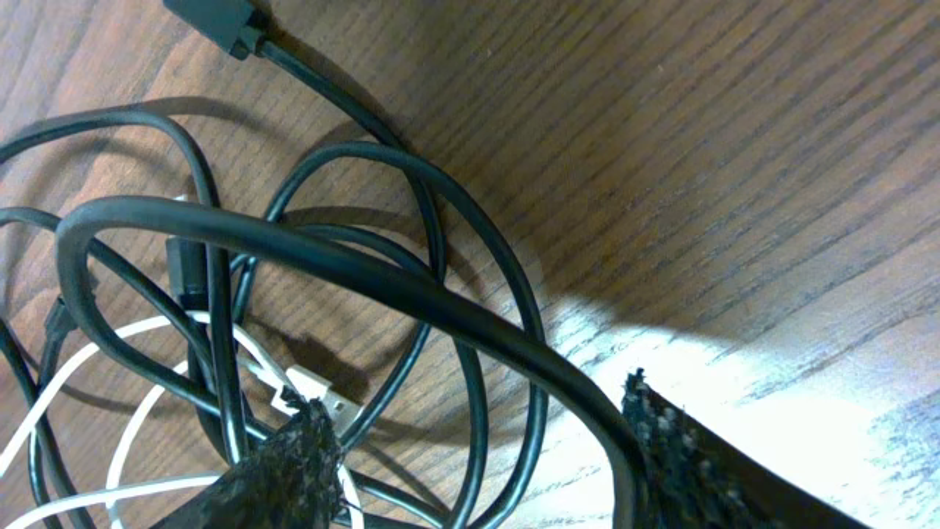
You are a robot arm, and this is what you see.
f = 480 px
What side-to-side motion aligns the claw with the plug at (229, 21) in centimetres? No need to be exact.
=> Close to 6 cm left.
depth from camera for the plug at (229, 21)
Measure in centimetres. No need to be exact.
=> Approximately 13 cm.
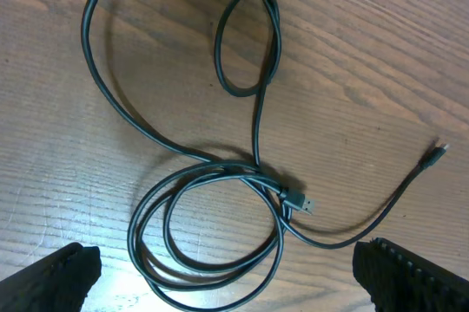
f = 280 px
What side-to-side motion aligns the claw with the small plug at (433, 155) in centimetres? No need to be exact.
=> Close to 21 cm right.
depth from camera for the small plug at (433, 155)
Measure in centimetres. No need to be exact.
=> Approximately 29 cm.
